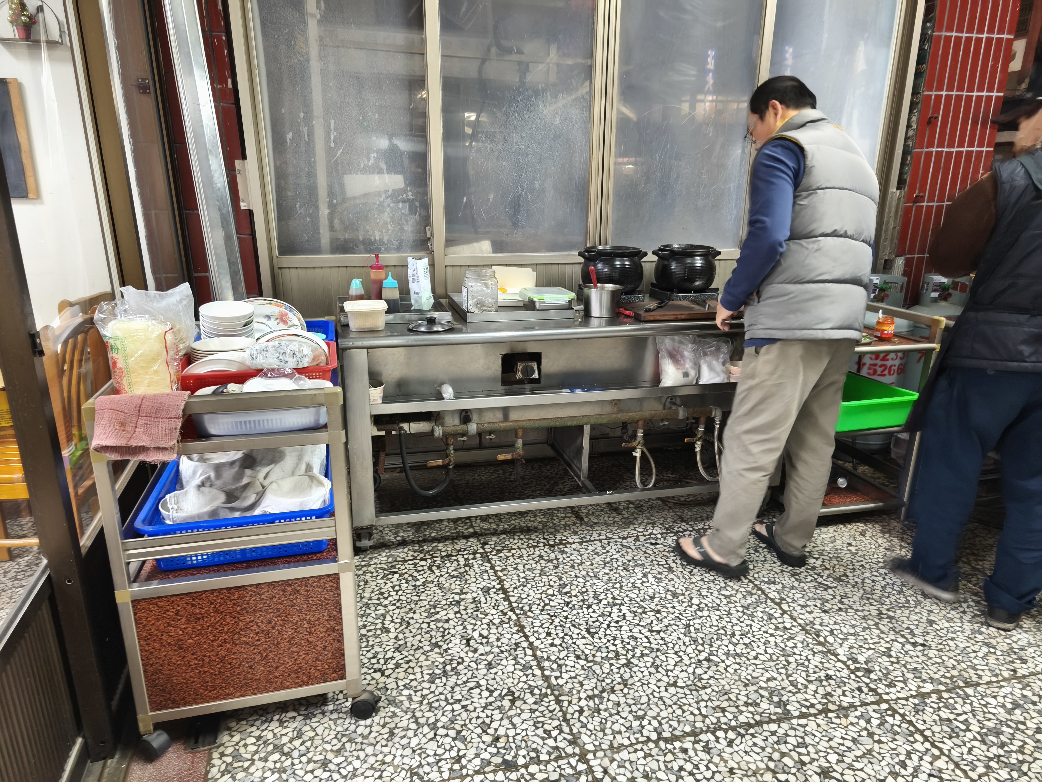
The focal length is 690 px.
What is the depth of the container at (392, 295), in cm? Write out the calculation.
Edges: (388, 272), (393, 313)
Physical size ≈ 15.3 cm
Apparent size = √((393 − 388)² + (313 − 272)²) = 41 px
Depth = focal length × physical size ÷ apparent size = 690 × 15.3 ÷ 41 = 257.5 cm
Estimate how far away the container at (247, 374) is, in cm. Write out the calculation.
Edges: (181, 374), (337, 360)
Physical size ≈ 39.5 cm
Apparent size = √((337 − 181)² + (374 − 360)²) = 157 px
Depth = focal length × physical size ÷ apparent size = 690 × 39.5 ÷ 157 = 173.6 cm
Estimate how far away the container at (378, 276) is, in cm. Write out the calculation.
Edges: (377, 253), (377, 299)
Physical size ≈ 17.7 cm
Apparent size = 299 − 253 = 46 px
Depth = focal length × physical size ÷ apparent size = 690 × 17.7 ÷ 46 = 265.5 cm
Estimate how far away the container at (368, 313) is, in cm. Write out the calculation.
Edges: (343, 306), (387, 306)
Physical size ≈ 15.6 cm
Apparent size = 387 − 343 = 44 px
Depth = focal length × physical size ÷ apparent size = 690 × 15.6 ÷ 44 = 244.6 cm
